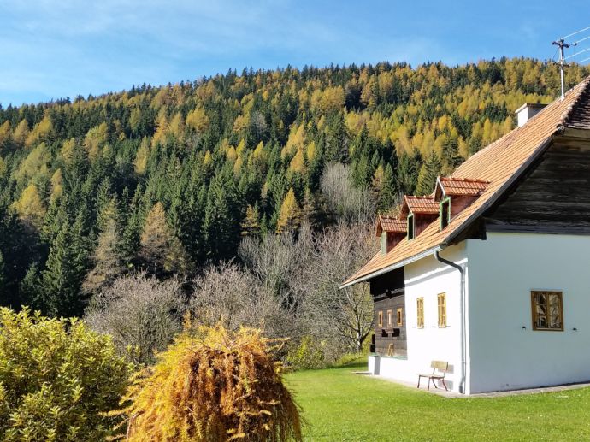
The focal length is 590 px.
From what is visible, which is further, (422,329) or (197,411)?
(422,329)

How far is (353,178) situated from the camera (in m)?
75.1

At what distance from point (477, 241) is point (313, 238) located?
4666 centimetres

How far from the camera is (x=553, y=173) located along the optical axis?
1612cm

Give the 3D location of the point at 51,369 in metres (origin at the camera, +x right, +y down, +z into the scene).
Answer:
(-2.97, 1.82, 7.17)

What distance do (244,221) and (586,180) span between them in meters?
56.4

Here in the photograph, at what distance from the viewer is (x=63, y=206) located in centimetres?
7819

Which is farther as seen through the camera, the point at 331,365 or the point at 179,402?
the point at 331,365

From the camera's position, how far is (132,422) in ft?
21.1

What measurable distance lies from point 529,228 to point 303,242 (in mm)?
40831

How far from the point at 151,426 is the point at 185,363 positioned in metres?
0.74

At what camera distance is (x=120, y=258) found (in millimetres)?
59719

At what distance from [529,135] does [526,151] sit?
2.03 m

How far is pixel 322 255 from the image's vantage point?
151ft

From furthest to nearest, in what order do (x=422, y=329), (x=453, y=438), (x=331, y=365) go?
(x=331, y=365) > (x=422, y=329) > (x=453, y=438)

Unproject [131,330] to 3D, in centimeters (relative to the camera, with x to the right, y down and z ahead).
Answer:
(-876, 586, 3141)

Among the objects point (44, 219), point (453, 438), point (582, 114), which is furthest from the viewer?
point (44, 219)

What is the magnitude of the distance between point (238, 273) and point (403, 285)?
91.4ft

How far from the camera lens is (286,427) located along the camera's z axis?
6.21 meters

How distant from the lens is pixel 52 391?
699cm

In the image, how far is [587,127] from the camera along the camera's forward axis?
15586 millimetres

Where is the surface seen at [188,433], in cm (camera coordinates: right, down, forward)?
(-107, 212, 588)

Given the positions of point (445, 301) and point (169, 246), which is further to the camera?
point (169, 246)
